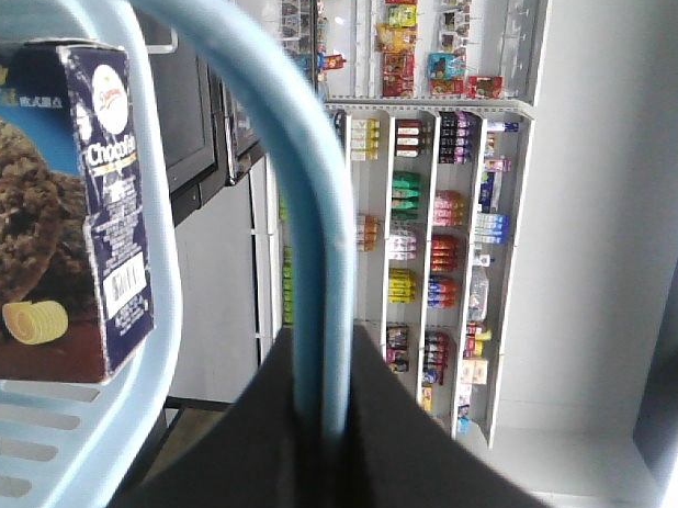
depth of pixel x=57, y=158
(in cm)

18.0 centimetres

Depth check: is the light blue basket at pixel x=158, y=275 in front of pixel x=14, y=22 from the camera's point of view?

No

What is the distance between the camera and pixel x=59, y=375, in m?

0.207 metres

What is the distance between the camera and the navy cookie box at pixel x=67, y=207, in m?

0.185 metres

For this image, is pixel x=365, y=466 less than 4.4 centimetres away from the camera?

No

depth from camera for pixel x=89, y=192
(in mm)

184 millimetres

